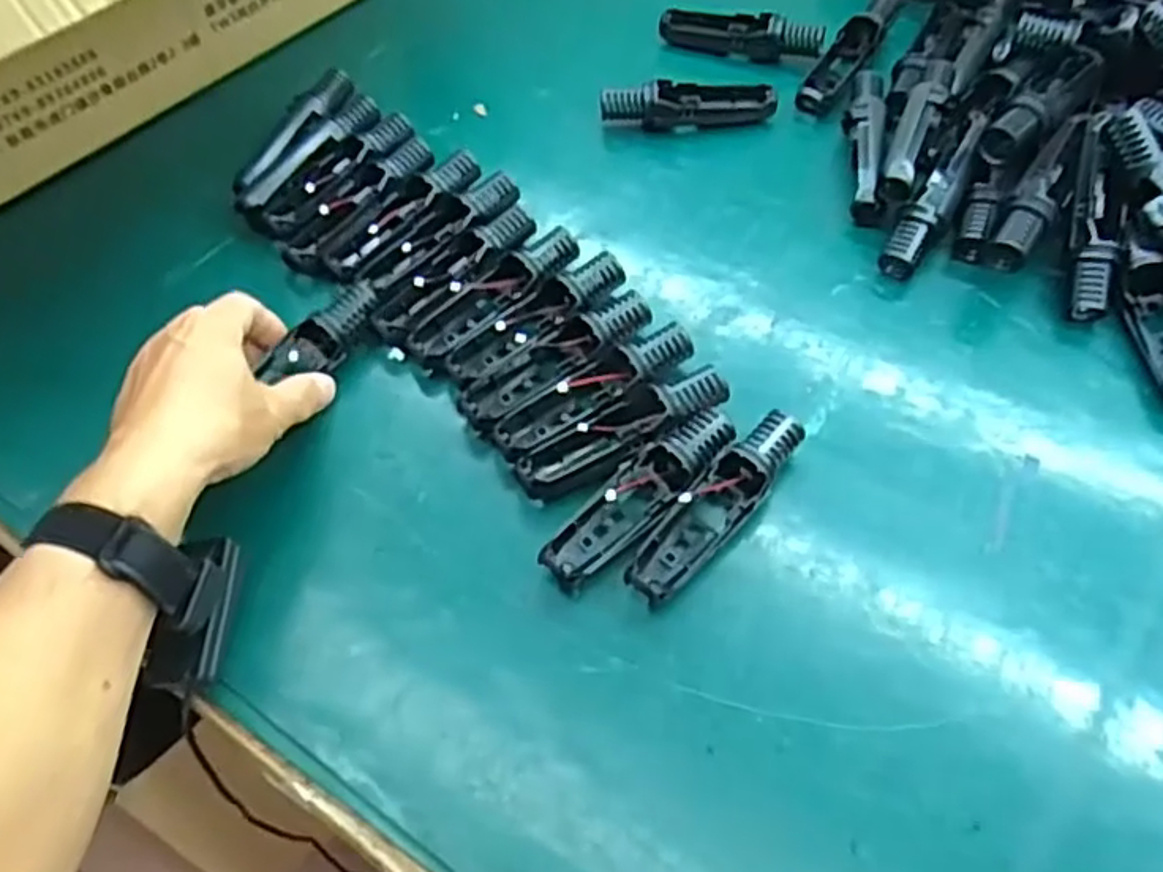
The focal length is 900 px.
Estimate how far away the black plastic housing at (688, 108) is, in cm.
62.8
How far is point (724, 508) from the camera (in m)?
0.440
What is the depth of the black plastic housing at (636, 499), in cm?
46.0
